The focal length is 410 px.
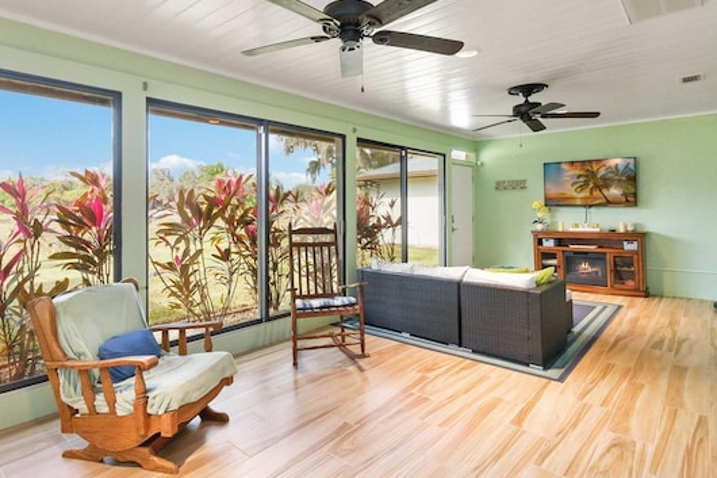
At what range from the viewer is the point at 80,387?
7.32ft

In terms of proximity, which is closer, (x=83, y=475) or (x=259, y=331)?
(x=83, y=475)

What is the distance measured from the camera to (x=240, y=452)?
2.31m

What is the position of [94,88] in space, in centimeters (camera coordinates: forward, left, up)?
(292, 193, 109)

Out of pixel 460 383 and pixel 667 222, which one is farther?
pixel 667 222

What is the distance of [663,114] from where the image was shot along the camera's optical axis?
19.1 ft

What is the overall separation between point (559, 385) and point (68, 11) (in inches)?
167

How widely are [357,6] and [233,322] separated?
2941 millimetres

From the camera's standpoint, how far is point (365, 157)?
539 cm

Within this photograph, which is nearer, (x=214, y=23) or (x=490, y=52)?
(x=214, y=23)

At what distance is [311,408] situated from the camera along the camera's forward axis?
2823mm

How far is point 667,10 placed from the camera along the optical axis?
2669 millimetres

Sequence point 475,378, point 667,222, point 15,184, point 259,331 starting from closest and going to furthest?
point 15,184
point 475,378
point 259,331
point 667,222

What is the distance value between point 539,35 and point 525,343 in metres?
2.41

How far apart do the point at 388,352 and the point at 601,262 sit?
426 cm

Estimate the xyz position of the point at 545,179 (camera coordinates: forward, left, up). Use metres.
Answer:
(7.06, -3.17, 1.02)

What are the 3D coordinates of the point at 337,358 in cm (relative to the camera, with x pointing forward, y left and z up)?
(376, 19, -107)

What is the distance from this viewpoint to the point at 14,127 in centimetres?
265

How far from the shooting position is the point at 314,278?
13.8 feet

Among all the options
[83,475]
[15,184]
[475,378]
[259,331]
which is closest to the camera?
[83,475]

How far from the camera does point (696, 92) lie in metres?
4.69

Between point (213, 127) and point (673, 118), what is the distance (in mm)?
6280

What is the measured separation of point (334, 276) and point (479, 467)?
8.55 feet
